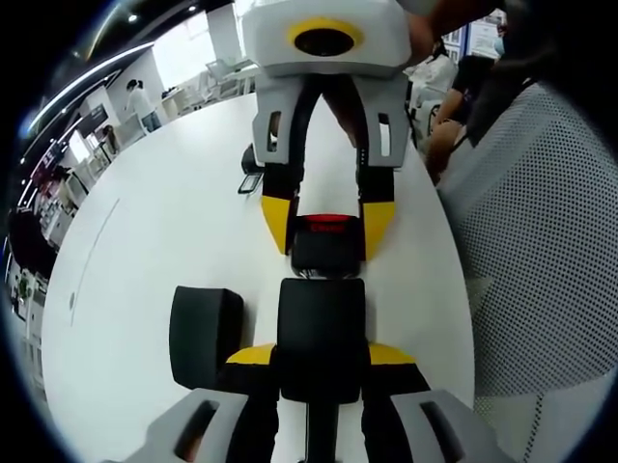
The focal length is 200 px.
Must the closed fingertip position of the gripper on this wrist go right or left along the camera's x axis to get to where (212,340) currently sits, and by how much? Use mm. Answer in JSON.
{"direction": "left", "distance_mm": 69}

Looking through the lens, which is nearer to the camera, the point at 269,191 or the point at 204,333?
the point at 204,333

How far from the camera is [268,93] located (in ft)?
0.34

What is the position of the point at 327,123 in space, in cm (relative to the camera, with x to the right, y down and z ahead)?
(1.5, -19.3, 28.6)

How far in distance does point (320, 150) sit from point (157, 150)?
1.413 feet

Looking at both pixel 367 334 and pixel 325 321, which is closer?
pixel 325 321

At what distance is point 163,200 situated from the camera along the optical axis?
22.9cm

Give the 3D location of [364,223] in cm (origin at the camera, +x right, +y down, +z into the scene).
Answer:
(3.2, -1.5, 13.9)

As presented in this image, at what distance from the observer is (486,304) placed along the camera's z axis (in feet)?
0.45

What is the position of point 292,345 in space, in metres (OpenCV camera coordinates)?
(-0.014, 0.055, 0.101)

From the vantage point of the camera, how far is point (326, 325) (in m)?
0.10

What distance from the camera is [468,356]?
0.356 feet

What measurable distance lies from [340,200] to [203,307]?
151mm

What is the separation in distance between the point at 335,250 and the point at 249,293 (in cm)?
7.5

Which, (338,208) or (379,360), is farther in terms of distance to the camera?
(338,208)

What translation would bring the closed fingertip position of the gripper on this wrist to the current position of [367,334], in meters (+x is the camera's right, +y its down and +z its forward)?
(0.031, 0.004, 0.014)

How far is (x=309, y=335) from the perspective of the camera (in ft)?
0.34

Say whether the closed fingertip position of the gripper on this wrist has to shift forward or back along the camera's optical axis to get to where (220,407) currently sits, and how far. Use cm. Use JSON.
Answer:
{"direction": "back", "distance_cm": 7.0}

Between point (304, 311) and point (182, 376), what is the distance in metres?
0.10

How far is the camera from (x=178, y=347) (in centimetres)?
10.2

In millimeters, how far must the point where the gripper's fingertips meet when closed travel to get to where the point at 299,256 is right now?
61

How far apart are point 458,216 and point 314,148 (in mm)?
195

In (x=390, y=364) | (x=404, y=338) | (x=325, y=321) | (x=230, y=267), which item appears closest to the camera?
(x=390, y=364)

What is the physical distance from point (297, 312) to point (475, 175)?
8.30 inches

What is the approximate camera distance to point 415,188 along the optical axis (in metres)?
0.20

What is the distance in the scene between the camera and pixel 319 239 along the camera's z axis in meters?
0.15

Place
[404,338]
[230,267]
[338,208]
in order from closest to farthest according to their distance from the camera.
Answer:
[404,338], [230,267], [338,208]
